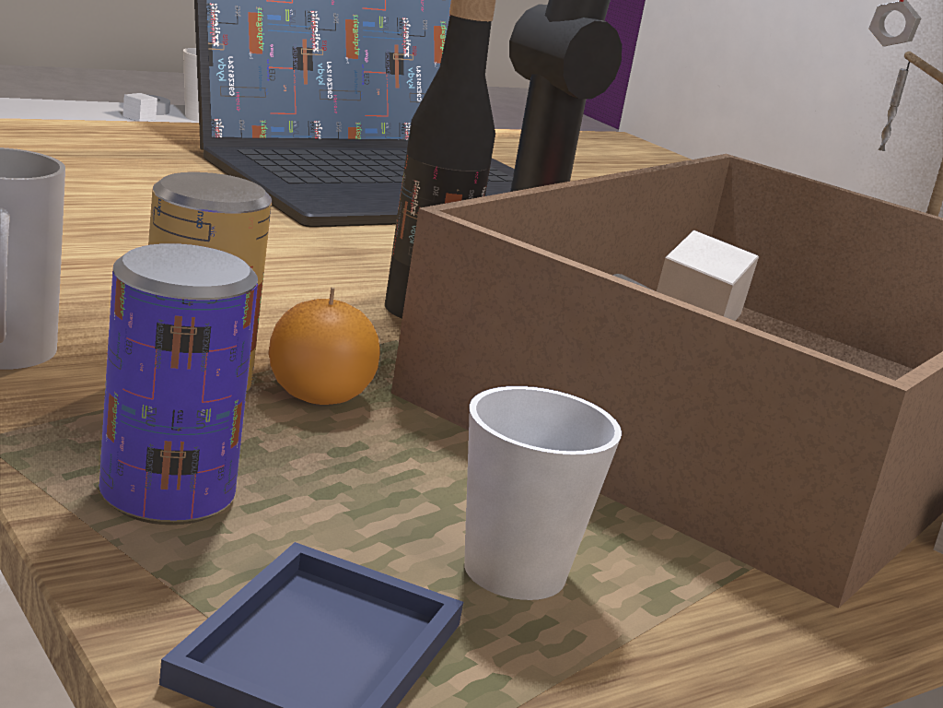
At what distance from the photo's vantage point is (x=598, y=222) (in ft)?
3.02

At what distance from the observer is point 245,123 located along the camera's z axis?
1.27 metres

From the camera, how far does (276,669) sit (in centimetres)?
52.3

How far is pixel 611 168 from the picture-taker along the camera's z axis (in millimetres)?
1507

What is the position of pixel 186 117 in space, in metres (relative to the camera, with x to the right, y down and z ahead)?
(-0.471, -0.391, 2.136)

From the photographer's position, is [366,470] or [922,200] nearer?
[366,470]

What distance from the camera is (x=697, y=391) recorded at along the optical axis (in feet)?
2.20

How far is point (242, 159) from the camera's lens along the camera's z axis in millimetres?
1224

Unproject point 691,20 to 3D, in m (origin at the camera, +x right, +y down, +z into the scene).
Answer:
(0.274, -0.416, 1.613)

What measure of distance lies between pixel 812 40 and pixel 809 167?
0.466ft

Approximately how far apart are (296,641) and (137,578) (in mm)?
83

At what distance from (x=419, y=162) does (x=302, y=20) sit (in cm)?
46.9

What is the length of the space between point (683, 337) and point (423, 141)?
29.3cm

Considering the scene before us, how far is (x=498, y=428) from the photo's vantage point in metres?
0.63

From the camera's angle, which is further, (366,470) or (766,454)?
(366,470)

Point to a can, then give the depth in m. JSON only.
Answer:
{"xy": [176, 382], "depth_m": 0.586}

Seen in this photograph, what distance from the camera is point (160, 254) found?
605 millimetres
